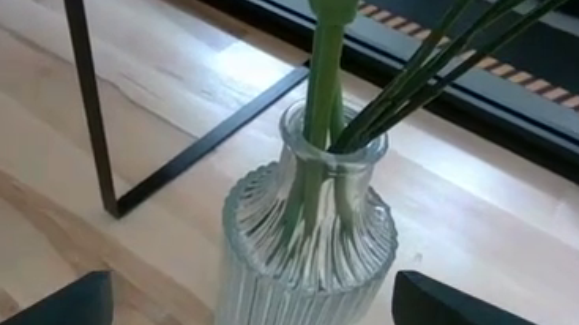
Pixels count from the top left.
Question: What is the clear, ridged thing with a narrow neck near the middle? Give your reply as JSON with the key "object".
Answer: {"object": "glass vase"}

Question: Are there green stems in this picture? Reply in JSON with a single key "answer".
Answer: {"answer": "yes"}

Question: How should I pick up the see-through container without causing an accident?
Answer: Grip it gently but firmly around the body and keep it upright, since glass can break and any water inside could spill.

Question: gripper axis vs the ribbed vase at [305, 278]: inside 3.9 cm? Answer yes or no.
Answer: Yes.

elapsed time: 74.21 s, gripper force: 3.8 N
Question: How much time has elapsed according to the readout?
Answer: 74.21 s

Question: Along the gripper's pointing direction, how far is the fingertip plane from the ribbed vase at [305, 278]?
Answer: For the fingertips to be even with the ribbed vase at [305, 278], the arm must advance 4.6 cm.

